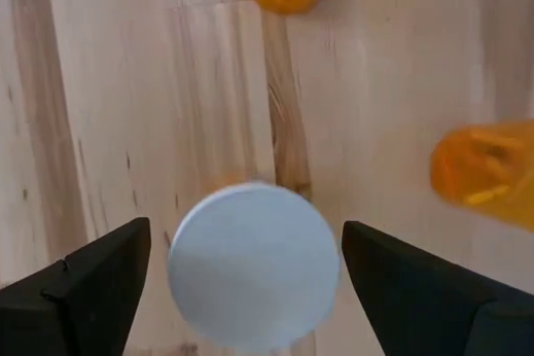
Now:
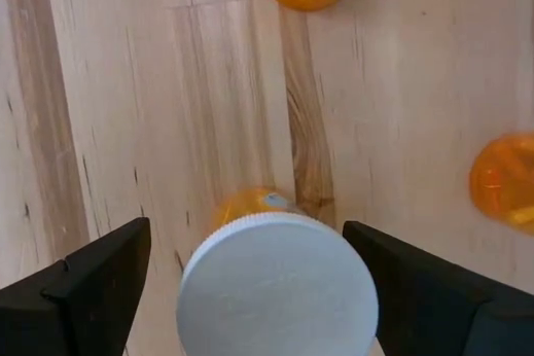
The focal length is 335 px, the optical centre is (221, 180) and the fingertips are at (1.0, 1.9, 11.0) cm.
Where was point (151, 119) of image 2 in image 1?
[144, 108]
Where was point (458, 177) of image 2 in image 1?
[419, 165]
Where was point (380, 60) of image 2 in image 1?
[350, 59]
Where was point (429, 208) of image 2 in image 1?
[395, 193]
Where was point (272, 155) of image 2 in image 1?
[254, 145]
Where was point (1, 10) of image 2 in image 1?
[4, 4]
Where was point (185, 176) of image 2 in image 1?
[175, 162]
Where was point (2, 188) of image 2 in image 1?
[1, 172]
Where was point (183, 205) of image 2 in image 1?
[172, 189]
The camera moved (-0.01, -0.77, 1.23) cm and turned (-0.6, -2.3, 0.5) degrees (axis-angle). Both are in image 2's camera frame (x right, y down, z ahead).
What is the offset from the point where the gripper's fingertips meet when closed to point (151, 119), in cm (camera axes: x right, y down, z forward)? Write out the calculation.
Match in image 1: (144, 108)
Lens distortion: small
Without the rotation = (144, 108) rotated by (0.6, 2.3, -0.5) degrees = (157, 106)
Parallax in y = 106 - 119 = -13 px
Pixels from centre = 106 - 180 = -74 px
Depth = (focal length × move down - pixels from centre × move ahead) / parallax = (335 × (-0.77) - (-74) × 1.23) / (-13) = (-257.95 - (-91.02)) / (-13) = -166.93 / (-13) = 12.8 cm
Right of the camera = (x - centre x) × depth / focal length = (151 - 221) × 12.8 / 335 = -2.7 cm
Down from the camera = (y - centre y) × depth / focal length = (119 - 180) × 12.8 / 335 = -2.3 cm
From the fingertips = (right, down, depth) - fingertips = (-2.7, -2.3, 12.8) - (1.0, 1.9, 11.0) = (-3.7, -4.2, 1.8) cm
Would the fingertips close on that exact spot? no
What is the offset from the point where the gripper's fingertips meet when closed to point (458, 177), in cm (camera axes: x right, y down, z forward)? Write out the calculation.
Match in image 1: (419, 165)
Lens distortion: small, but the parallax is too slight for a reliable depth
Depth ≈ 13.2 cm
Right of the camera ≈ 9.5 cm
Down from the camera ≈ -0.1 cm
From the fingertips = (right, down, depth) - fingertips = (9.5, -0.1, 13.2) - (1.0, 1.9, 11.0) = (8.5, -2.0, 2.2) cm
Would the fingertips close on that exact spot? no
